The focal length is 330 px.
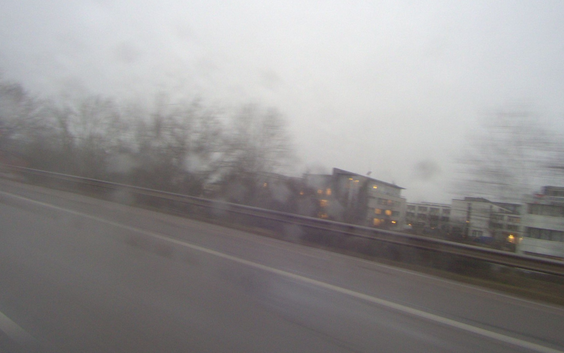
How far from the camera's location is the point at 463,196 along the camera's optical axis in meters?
11.0

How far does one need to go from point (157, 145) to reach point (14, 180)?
8684 millimetres

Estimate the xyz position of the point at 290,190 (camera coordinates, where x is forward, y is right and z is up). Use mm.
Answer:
(21363, 532, -835)

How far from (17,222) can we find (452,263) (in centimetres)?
1206

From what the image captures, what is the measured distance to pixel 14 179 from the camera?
832 inches

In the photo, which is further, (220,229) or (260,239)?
(220,229)

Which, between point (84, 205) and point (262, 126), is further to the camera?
point (262, 126)

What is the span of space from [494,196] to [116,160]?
2370 cm

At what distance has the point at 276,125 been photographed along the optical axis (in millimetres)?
21817

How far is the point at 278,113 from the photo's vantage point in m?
22.0

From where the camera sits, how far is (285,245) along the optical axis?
8870 millimetres

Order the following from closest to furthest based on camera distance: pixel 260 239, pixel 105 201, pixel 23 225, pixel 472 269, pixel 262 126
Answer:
pixel 23 225, pixel 260 239, pixel 472 269, pixel 105 201, pixel 262 126

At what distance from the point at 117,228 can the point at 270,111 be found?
1460cm

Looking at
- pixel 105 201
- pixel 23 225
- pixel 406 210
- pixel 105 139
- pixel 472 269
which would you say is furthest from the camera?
pixel 406 210

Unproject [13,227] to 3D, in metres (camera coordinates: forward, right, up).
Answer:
(6.94, -5.50, -1.00)

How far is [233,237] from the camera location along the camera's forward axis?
918cm

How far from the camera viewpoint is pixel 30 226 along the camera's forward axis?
284 inches

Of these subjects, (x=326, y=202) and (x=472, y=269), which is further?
(x=326, y=202)

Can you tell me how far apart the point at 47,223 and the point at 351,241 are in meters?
11.9

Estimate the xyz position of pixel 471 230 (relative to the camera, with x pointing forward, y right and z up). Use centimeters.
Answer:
(1149, 666, -184)

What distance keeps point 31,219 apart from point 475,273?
1219cm

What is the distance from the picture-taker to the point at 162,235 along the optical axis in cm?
829

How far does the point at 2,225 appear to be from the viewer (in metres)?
6.92
